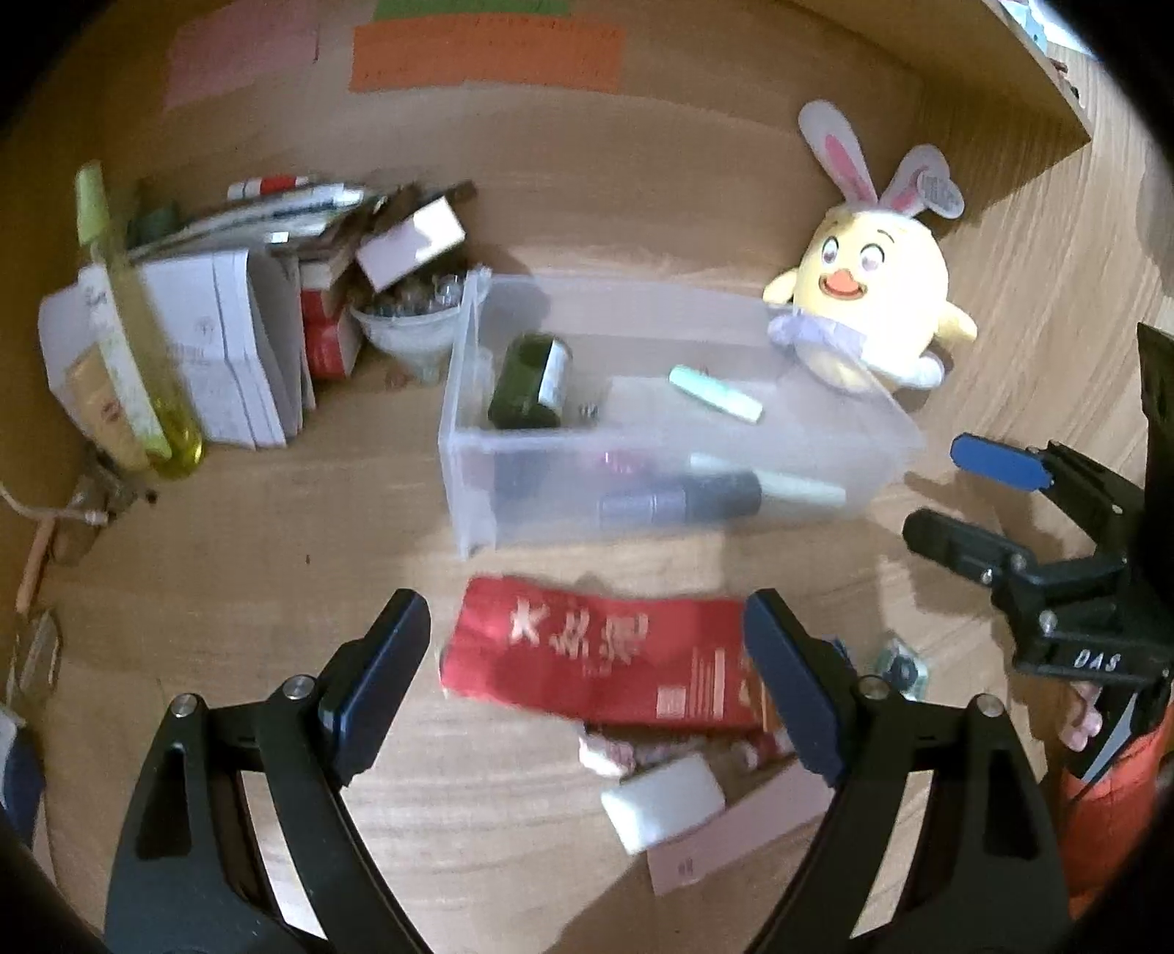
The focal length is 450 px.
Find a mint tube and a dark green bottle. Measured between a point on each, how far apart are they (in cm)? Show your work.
Mint tube: at (715, 394), depth ≈ 31.1 cm
Dark green bottle: at (532, 381), depth ≈ 23.9 cm
Offset in the image plane ≈ 12.2 cm
Depth offset = 31.1 − 23.9 = 7.2 cm
Distance = √(offset in the image plane² + depth offset²) = √(12.2² + 7.2²) = 14.2 cm
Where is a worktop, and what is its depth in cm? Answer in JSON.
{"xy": [293, 587], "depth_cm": 18.5}
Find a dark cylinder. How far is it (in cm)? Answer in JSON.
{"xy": [679, 499], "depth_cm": 21.2}
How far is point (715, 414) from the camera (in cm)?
31.9
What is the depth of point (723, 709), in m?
0.14
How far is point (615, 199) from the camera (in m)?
0.33
